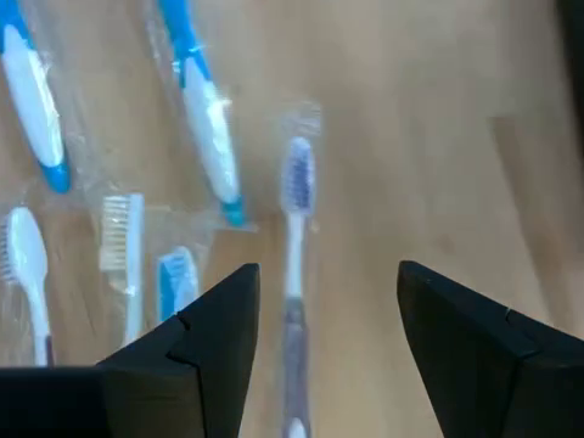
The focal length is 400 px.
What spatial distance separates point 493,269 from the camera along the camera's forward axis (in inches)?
6.62

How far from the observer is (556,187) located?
16.7 centimetres

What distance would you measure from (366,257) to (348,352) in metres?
0.04

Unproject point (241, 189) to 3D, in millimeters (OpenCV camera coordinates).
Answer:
(-21, -13, 166)

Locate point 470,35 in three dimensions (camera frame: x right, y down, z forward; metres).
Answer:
(0.076, -0.078, 0.166)

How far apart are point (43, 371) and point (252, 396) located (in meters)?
0.15

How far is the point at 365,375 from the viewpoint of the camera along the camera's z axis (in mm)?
170

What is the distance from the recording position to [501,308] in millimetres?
77

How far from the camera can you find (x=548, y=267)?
16.9cm

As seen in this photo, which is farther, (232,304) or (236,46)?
(236,46)

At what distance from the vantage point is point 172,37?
165 millimetres

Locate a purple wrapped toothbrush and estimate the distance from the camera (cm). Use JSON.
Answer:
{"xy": [295, 243], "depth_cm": 16.7}

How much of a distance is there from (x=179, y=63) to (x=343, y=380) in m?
0.15

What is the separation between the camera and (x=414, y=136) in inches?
6.54

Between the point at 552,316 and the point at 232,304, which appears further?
the point at 552,316

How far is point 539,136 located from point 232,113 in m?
0.13

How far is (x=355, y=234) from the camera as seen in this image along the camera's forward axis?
167 millimetres
